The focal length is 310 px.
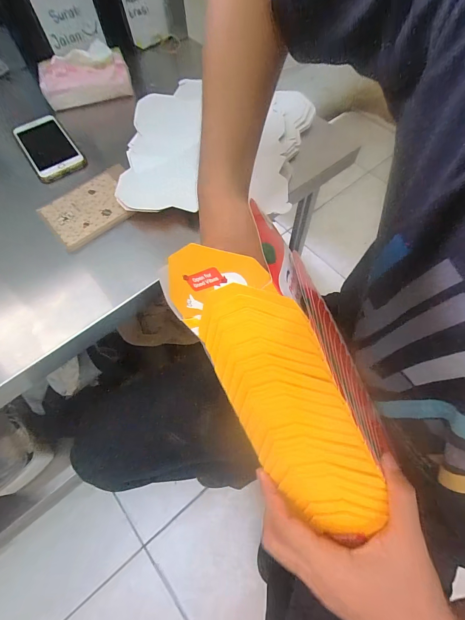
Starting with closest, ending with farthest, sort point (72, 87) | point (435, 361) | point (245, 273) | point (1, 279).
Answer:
point (245, 273), point (435, 361), point (72, 87), point (1, 279)

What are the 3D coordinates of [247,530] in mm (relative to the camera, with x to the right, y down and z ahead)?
(48, 698, 975)

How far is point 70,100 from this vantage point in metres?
0.593

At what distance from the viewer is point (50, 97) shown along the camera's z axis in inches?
22.94

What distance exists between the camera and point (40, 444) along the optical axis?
0.881m

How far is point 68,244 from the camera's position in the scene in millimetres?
440

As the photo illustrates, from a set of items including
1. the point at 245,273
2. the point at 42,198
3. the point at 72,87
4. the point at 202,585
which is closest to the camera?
the point at 245,273

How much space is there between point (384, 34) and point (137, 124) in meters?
0.436

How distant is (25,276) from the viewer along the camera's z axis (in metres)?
0.869

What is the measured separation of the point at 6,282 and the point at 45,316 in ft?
0.478

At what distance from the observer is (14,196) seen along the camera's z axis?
0.714 meters

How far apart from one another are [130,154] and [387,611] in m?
0.611

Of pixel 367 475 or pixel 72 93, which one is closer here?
pixel 367 475

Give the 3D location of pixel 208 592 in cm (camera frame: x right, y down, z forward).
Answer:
(-7.2, 84.3, 92.0)

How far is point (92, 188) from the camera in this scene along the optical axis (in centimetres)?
49.3

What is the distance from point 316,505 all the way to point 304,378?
0.114 m

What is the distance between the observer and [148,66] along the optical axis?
717 millimetres

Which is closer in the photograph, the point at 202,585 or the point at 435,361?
the point at 435,361

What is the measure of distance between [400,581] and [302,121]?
610 millimetres

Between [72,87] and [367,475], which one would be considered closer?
[367,475]

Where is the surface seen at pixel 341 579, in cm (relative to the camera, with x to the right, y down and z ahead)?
(8.3, 20.6, 23.5)

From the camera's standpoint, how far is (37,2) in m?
0.548

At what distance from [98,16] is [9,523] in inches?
51.44
